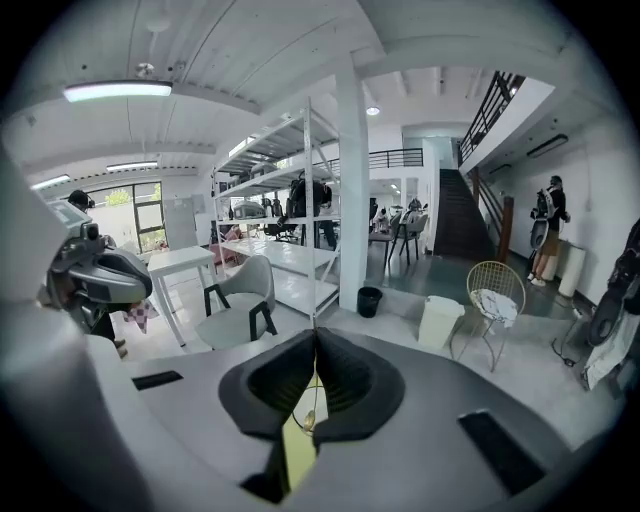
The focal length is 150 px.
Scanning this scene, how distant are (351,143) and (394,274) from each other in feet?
5.310

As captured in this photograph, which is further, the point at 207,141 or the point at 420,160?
the point at 420,160

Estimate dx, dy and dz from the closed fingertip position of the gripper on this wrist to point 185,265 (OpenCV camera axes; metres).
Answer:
(-1.136, 0.043, 0.932)

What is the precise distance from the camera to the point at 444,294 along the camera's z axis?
130.7 cm

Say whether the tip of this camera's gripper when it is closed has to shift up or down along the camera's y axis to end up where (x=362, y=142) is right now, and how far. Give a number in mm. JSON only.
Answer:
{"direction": "up", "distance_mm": 1115}

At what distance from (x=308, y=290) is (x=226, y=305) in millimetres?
1028

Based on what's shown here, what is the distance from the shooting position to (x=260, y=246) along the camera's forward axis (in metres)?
2.105

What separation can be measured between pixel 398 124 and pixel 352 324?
7790mm

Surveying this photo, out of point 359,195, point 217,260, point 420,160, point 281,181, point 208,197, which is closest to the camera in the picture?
point 359,195

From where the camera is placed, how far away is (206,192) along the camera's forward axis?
419.2 cm

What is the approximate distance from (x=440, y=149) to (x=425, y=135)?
3.490 feet

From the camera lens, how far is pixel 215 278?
1248 millimetres

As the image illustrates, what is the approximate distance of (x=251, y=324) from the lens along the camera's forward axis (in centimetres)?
68.7

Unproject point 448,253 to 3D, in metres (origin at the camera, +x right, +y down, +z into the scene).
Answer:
(2.747, -0.016, 2.641)

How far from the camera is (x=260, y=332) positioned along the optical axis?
81.3 cm

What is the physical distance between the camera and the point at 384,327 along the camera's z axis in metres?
1.376

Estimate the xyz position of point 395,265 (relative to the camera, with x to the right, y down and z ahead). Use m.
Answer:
(1.169, 0.173, 2.173)

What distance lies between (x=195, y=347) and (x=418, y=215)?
3.222m

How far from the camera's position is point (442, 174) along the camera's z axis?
4.304m

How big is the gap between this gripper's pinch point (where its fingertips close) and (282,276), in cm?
225.4

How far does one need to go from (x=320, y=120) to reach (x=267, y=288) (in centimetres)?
145.3

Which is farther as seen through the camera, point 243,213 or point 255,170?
point 243,213

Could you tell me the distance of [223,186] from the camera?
4708mm

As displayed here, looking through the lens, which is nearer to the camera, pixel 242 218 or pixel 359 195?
pixel 359 195

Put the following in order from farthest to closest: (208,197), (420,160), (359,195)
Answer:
(420,160)
(208,197)
(359,195)

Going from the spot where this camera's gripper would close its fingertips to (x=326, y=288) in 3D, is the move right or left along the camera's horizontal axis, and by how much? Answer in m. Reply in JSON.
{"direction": "right", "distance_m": 0.093}

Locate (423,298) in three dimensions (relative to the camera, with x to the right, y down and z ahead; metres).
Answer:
(1.051, 0.448, 1.318)
